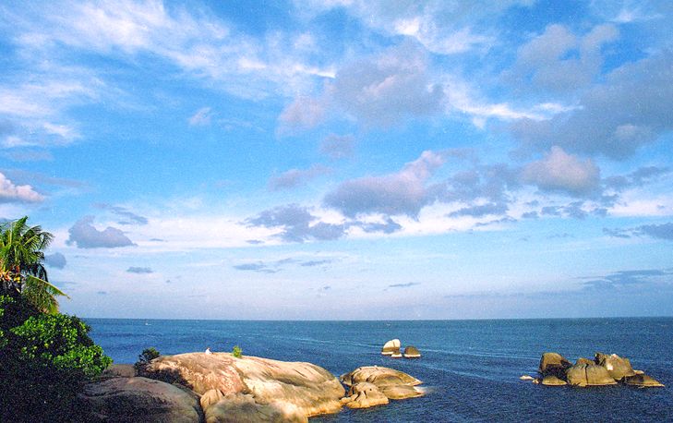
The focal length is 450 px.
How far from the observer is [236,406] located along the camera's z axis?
112 ft

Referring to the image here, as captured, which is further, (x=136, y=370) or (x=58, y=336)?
(x=136, y=370)

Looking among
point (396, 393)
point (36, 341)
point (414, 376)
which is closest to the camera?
point (36, 341)

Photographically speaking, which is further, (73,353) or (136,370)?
(136,370)

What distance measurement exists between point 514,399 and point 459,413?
385 inches

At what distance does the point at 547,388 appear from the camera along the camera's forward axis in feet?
176

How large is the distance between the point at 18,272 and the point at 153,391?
1316 centimetres

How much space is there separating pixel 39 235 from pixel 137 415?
15.7 m

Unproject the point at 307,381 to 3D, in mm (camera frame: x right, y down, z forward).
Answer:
(-2817, 16766, 44625)

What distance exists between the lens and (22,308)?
2947 centimetres

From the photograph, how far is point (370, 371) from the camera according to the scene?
175ft

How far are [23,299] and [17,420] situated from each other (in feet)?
32.0

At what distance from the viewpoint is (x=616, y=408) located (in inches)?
1704

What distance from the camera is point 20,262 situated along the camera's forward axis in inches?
1323

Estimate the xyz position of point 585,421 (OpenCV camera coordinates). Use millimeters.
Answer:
(21529, 18140, 39156)

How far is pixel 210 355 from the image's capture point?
42969 millimetres

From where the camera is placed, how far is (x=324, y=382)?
46531mm

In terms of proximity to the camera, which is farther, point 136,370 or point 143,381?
point 136,370

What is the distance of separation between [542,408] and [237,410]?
29478mm

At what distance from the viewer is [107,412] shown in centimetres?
3073

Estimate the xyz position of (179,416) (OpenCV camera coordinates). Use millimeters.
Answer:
(-11218, 14683, 32406)

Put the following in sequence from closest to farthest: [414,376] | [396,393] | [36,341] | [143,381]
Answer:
[36,341]
[143,381]
[396,393]
[414,376]

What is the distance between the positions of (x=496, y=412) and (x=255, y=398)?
22.9m
